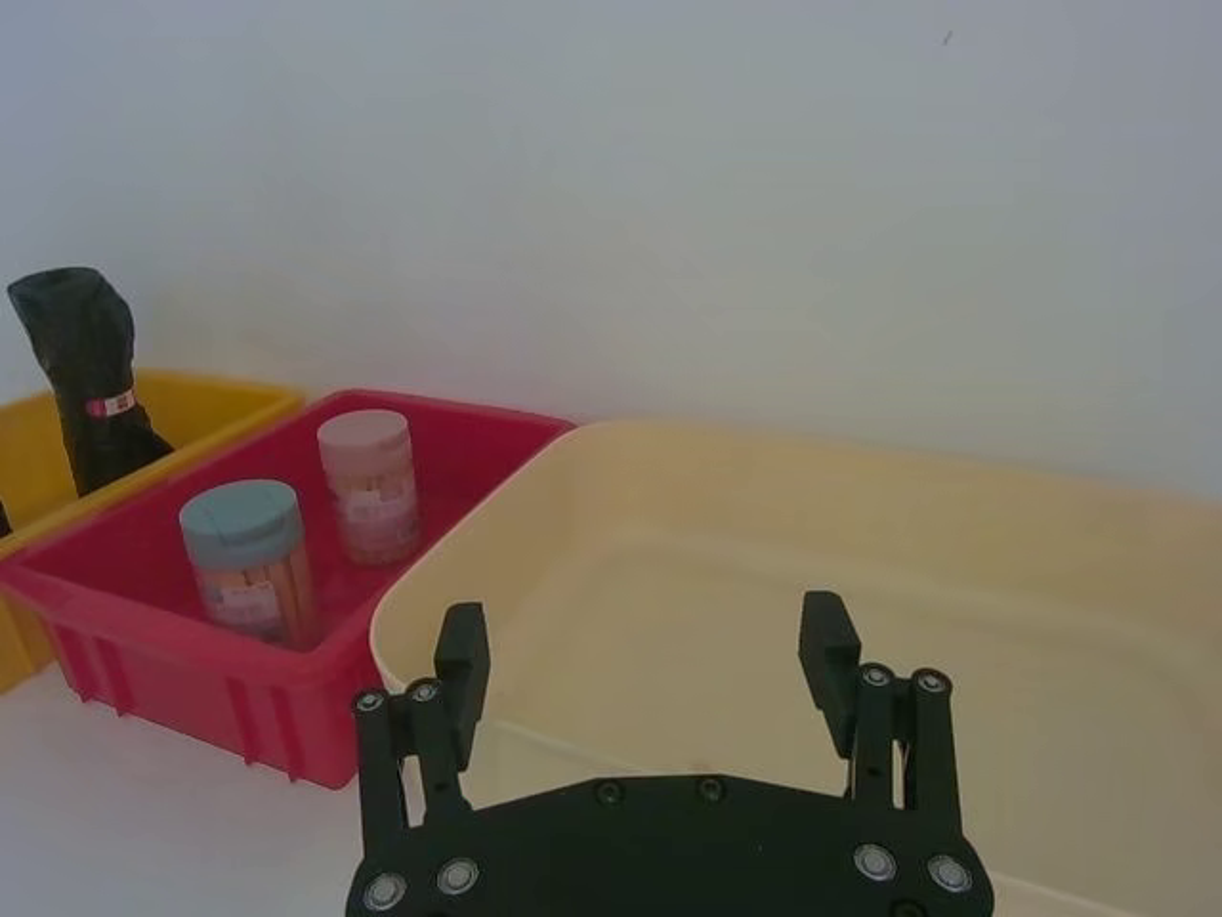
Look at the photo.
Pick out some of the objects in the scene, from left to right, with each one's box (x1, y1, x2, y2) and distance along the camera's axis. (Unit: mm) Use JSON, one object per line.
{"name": "red plastic bin", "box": [0, 390, 573, 789], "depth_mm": 362}
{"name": "yellow plastic bin", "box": [0, 371, 302, 692], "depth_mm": 532}
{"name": "black plastic bag", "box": [8, 267, 172, 497], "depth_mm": 402}
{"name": "jar with blue lid", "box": [179, 480, 321, 650], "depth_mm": 323}
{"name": "jar with pink lid", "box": [317, 409, 418, 565], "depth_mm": 403}
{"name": "beige plastic bin", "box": [370, 422, 1222, 917], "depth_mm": 423}

